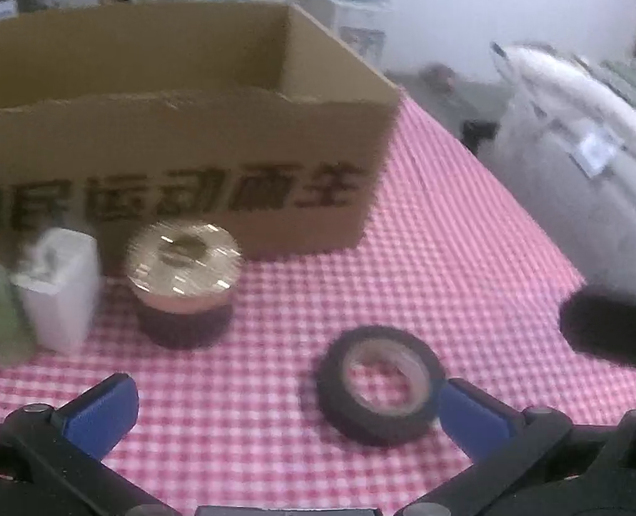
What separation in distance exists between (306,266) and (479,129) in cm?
61.4

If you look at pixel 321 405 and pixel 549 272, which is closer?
pixel 321 405

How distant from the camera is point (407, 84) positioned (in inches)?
74.30

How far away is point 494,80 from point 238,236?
2276mm

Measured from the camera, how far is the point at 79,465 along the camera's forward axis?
6.9cm

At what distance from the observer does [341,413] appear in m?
0.21

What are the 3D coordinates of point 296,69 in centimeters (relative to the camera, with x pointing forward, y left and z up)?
(37.9, 1.7, 16.1)

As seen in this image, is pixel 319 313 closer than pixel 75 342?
No

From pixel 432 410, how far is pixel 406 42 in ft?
6.38

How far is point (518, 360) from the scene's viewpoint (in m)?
0.26

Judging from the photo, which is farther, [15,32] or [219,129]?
[15,32]

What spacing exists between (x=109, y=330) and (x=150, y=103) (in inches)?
4.72

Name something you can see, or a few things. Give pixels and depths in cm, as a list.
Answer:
- black tape roll [381, 383]: 23.7 cm
- white charger [61, 289]: 18.9 cm
- gold lid [183, 284]: 20.8 cm
- open cardboard box [137, 184]: 22.2 cm

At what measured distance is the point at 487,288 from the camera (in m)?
0.31

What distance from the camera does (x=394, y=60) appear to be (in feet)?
6.21

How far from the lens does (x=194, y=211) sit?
0.25 m

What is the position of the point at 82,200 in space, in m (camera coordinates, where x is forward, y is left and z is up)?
(0.217, 0.119, 0.030)

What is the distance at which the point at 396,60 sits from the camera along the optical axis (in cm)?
189.5
